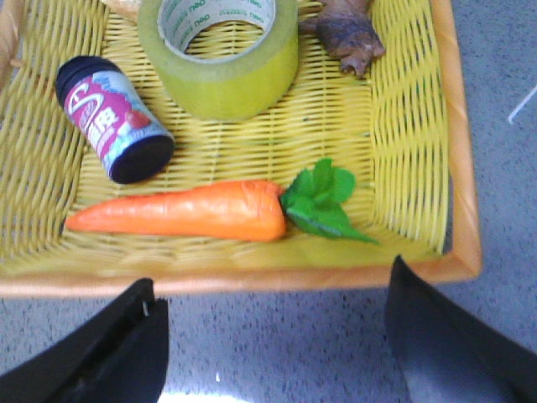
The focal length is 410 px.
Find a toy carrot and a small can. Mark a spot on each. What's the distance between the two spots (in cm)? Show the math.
Toy carrot: at (180, 211), depth ~ 25.3 cm
Small can: at (113, 117), depth ~ 26.1 cm
Gap across the image ~ 7.3 cm
Depth gap = 26.1 - 25.3 = 0.8 cm
Straight-line distance = sqrt(gap across the image**2 + depth gap**2) = sqrt(7.3**2 + 0.8**2) = 7.3 cm
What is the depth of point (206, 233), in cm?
25.2
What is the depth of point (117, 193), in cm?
29.0
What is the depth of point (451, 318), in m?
0.085
